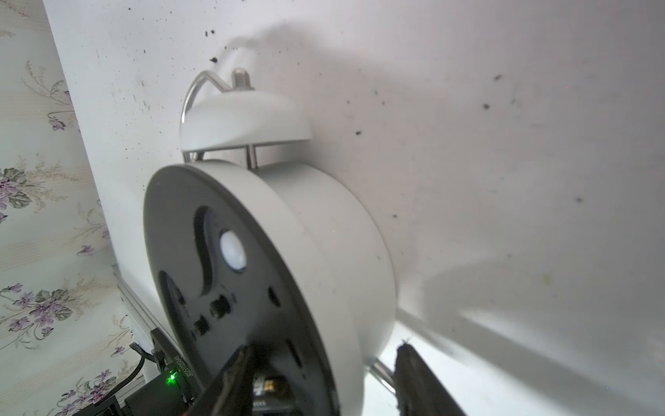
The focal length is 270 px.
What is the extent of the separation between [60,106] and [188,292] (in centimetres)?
53.4

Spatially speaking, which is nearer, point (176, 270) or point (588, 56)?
point (588, 56)

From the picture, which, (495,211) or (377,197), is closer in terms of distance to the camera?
(495,211)

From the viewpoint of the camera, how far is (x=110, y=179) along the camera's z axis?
355 millimetres

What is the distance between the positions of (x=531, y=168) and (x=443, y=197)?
24 millimetres

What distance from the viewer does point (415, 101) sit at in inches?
3.46

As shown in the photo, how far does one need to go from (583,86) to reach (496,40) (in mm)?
22

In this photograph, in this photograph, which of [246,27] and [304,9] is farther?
[246,27]

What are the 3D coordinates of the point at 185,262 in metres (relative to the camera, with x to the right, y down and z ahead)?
(-0.056, 0.019, 0.098)

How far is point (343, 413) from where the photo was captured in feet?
0.231

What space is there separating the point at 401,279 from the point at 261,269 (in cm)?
6.2

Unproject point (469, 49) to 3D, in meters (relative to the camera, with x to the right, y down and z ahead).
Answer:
(0.038, -0.041, 0.076)

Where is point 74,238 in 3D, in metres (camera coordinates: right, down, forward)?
(-0.475, 0.052, 0.464)

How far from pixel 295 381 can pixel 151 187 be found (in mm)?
82

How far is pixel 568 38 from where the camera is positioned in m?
0.064

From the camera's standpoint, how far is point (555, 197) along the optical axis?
74 millimetres

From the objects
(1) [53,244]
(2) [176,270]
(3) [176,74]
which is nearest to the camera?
(2) [176,270]

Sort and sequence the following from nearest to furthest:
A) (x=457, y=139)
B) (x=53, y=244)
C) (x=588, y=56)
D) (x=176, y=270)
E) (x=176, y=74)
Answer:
(x=588, y=56)
(x=457, y=139)
(x=176, y=270)
(x=176, y=74)
(x=53, y=244)

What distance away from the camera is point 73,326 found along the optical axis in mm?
491

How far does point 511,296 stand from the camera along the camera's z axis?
0.284ft

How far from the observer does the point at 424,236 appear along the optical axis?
9.9 cm

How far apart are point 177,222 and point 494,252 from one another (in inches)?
4.22

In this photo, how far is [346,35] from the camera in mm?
96
